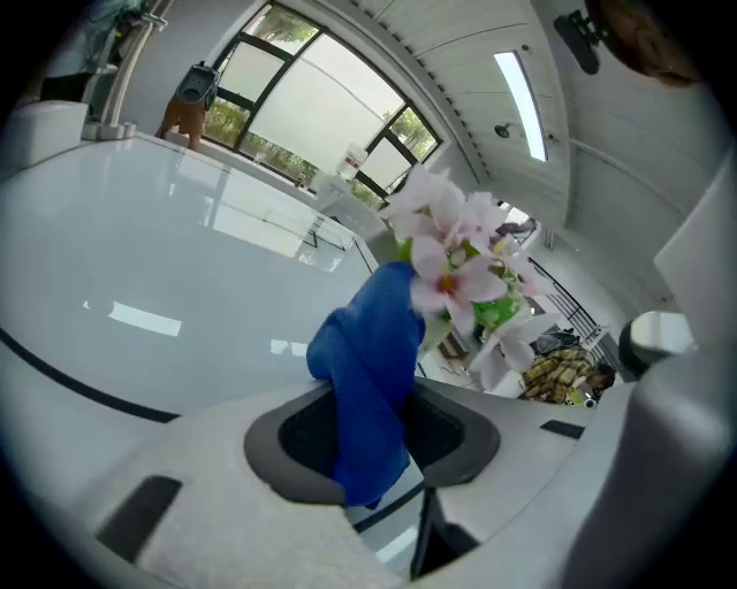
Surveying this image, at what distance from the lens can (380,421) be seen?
8.5cm

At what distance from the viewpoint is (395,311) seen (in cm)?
8.6

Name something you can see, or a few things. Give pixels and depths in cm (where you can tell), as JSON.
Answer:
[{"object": "cloth", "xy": [369, 369], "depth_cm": 8.4}, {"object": "pink petals", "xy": [455, 266]}]

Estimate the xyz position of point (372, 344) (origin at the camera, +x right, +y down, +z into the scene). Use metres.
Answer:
(0.001, 0.023, 0.085)

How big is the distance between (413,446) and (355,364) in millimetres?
65

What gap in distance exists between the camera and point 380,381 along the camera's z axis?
85 mm

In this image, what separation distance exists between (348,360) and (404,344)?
0.030m

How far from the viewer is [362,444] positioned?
0.083 m

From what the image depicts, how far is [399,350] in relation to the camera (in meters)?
0.085

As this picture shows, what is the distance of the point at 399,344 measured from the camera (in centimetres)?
8.5

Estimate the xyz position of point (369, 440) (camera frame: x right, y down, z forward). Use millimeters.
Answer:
(-1, 82, 84)

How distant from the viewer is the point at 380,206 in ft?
9.623

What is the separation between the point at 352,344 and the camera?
8.6 cm

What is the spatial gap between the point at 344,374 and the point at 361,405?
0.021 m
